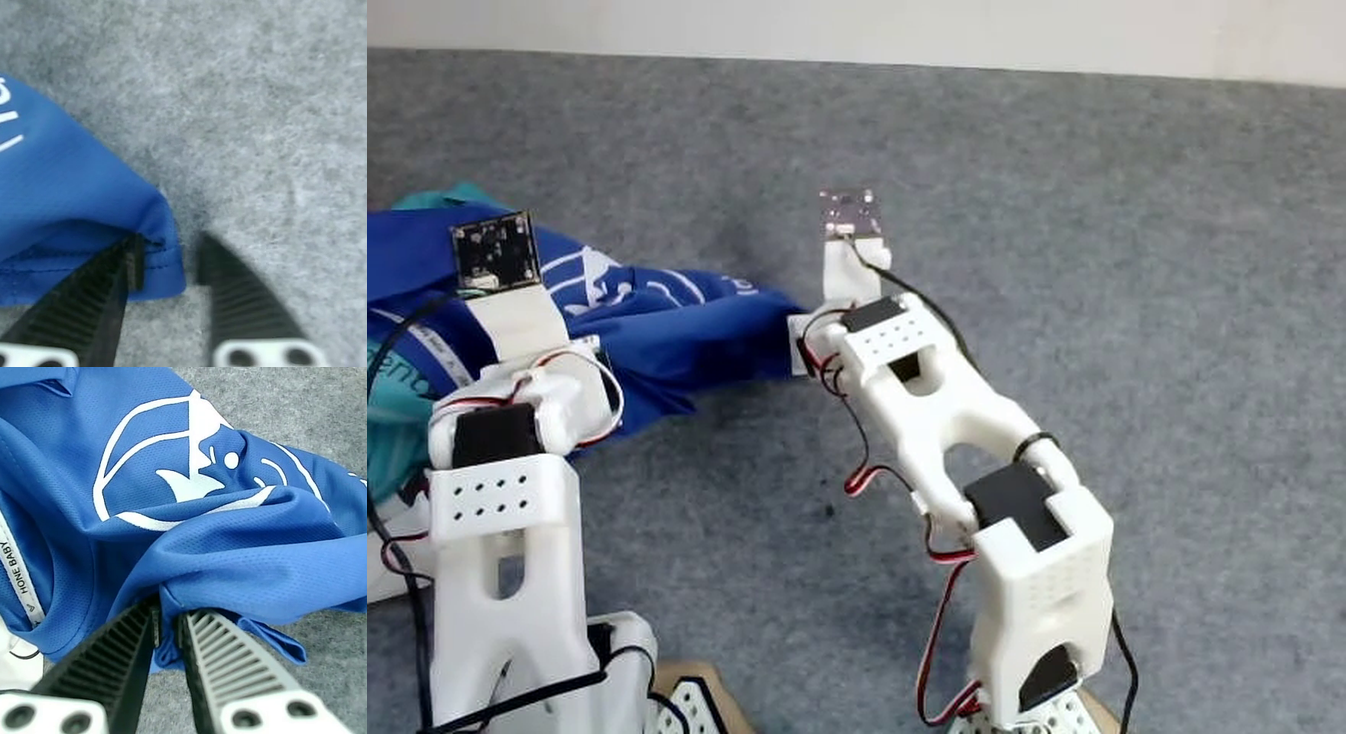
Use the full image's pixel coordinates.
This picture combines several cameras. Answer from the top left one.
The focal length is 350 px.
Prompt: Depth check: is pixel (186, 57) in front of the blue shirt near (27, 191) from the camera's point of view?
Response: No.

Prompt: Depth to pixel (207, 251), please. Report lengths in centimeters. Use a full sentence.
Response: The depth of pixel (207, 251) is 11.4 centimeters.

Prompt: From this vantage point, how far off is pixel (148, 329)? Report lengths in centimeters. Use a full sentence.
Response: Pixel (148, 329) appears at a camera distance of 13.1 centimeters.

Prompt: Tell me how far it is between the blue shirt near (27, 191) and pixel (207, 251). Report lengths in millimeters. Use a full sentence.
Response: The real-world distance between the blue shirt near (27, 191) and pixel (207, 251) is approximately 58 millimeters.

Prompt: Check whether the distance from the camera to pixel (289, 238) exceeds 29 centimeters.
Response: No.

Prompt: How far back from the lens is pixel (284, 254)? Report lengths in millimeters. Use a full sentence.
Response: In this image, the depth of pixel (284, 254) is roughly 126 millimeters.

